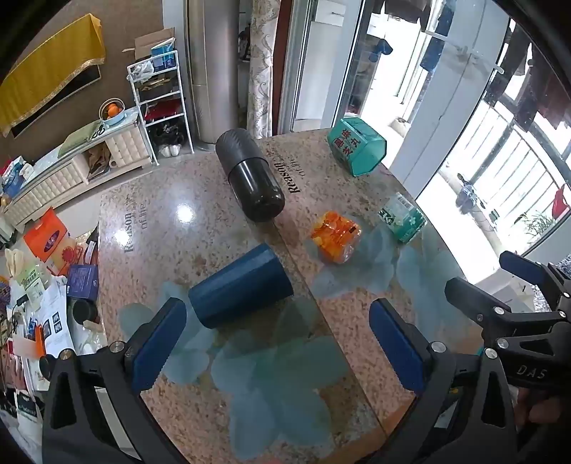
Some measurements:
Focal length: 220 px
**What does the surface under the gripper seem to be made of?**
It looks like polished, speckled stone.

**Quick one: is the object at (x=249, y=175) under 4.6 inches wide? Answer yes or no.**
yes

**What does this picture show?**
A robot's black gripper is held over a shiny speckled surface with a few dark and green objects and a small orange item on it, in a cluttered room beside an open door.

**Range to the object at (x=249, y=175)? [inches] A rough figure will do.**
Maybe 13 inches.

